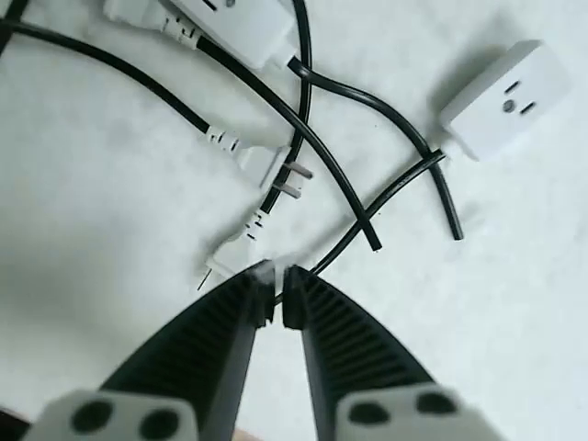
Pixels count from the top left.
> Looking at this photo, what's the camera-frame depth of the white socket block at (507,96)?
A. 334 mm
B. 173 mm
B
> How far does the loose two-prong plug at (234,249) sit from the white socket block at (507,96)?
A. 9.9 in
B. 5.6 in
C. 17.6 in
B
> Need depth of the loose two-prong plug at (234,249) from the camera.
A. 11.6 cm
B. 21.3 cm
B
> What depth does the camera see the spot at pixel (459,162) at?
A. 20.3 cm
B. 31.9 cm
A
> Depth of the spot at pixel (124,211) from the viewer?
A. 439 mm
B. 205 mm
B
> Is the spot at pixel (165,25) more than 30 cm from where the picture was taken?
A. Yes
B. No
B
